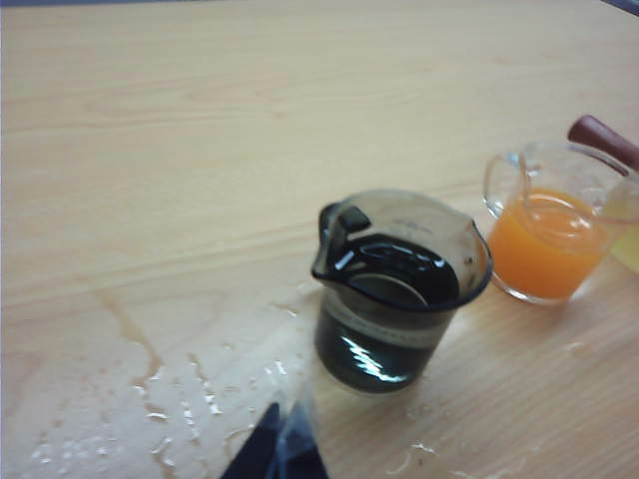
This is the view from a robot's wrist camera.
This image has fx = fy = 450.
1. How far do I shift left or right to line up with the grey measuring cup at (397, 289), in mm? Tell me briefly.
Looks like 38mm right.
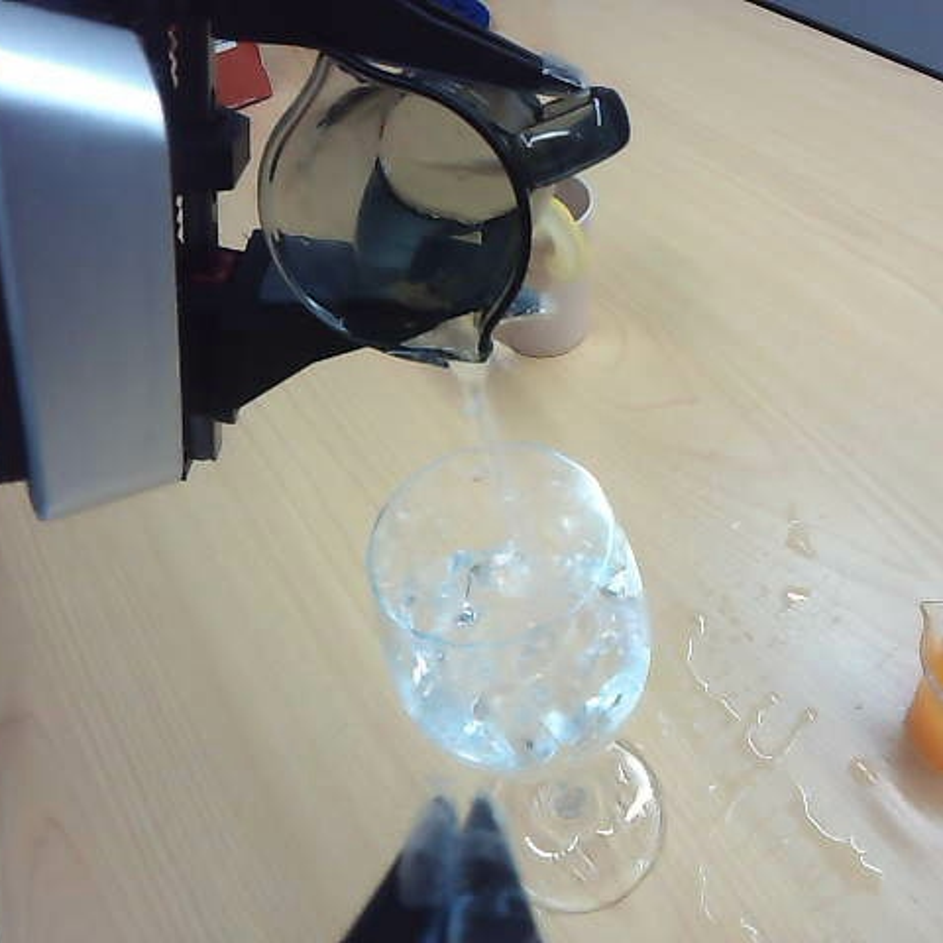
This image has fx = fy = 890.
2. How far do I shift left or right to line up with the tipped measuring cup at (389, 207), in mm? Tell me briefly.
Looks like 30mm left.
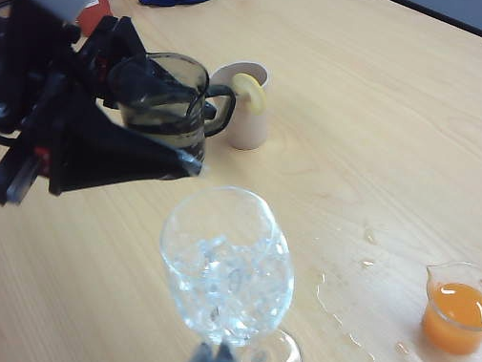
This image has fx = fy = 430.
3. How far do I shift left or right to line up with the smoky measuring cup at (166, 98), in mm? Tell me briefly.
Looks like 46mm left.
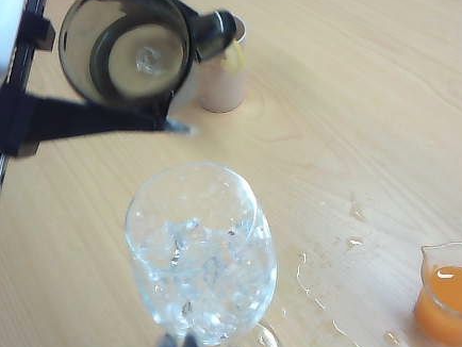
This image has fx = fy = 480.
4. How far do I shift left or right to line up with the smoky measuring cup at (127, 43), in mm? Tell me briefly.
Looks like 40mm left.
